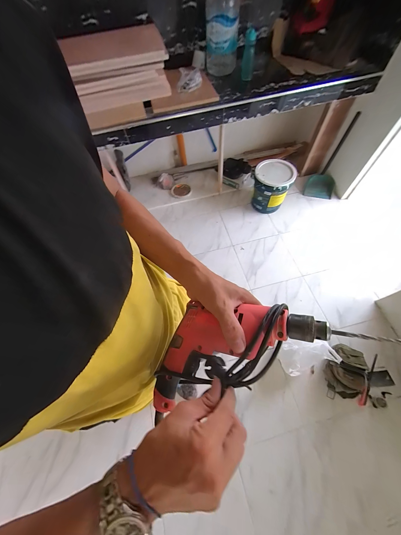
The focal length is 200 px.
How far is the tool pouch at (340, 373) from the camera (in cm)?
104.9
